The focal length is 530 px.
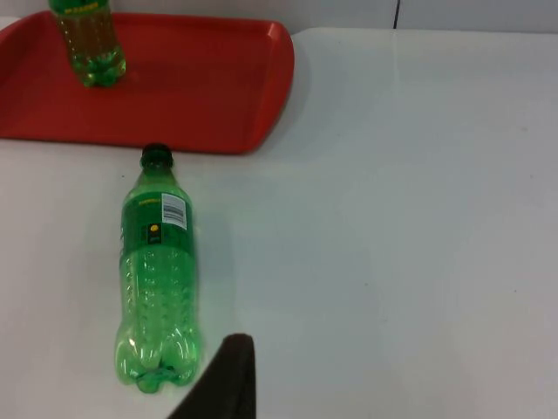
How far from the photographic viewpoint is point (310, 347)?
0.428 metres

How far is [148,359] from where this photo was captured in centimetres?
38.3

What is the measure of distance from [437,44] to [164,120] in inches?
14.68

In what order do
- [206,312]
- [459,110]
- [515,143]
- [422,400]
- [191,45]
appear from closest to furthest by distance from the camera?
[422,400] < [206,312] < [515,143] < [459,110] < [191,45]

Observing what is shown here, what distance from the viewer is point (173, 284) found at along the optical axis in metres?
0.409

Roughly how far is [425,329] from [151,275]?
22.4 cm

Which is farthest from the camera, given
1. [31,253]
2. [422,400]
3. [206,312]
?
[31,253]

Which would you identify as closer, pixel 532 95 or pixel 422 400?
pixel 422 400

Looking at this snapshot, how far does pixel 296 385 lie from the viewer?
0.408 metres

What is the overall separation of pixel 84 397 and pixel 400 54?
54.8cm

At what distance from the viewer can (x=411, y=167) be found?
55.9 cm

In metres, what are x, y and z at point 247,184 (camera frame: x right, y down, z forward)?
(-0.032, -0.041, 0.547)

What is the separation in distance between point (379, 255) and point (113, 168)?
293mm

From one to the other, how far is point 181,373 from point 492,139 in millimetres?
412

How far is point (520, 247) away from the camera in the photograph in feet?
1.604

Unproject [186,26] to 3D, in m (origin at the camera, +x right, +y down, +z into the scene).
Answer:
(-0.126, -0.272, 0.735)

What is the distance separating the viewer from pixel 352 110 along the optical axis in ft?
2.040

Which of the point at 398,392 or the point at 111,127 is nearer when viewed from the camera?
the point at 398,392

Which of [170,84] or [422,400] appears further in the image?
[170,84]

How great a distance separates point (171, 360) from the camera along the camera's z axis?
15.26 inches

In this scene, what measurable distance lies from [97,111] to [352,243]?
13.43 inches

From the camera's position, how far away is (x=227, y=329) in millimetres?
440

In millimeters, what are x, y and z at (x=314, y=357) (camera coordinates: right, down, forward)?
(29, 105, 422)
